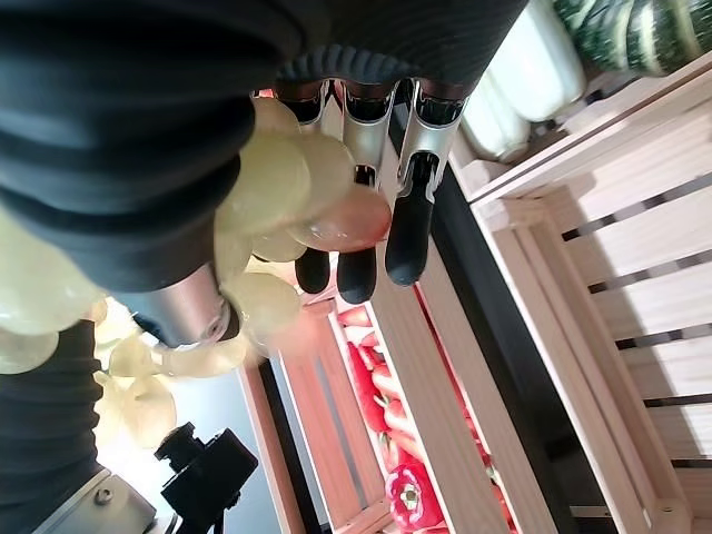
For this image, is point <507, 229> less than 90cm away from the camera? Yep.
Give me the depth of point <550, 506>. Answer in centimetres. Point <550, 506> sits about 37.9cm away.
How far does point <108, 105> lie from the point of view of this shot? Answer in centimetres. That's 4.1cm.
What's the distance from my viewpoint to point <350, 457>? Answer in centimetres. 66.7cm, roughly.
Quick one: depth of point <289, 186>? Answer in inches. Around 2.9in.
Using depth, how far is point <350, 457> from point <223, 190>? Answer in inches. I'd say 27.4in.
